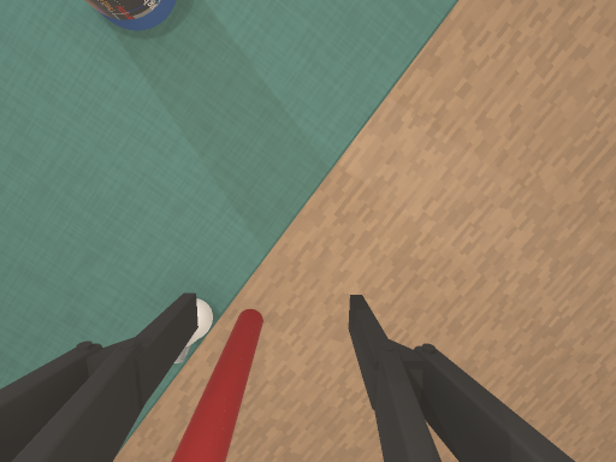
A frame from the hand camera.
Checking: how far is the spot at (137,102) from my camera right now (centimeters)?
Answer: Approximately 22.8 cm
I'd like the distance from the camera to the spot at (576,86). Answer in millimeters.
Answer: Approximately 928 mm
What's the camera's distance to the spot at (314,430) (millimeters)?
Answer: Approximately 1119 mm
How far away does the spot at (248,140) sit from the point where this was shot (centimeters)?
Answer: Approximately 23.5 cm
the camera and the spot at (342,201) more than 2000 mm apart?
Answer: No
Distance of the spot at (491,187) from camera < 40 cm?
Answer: No
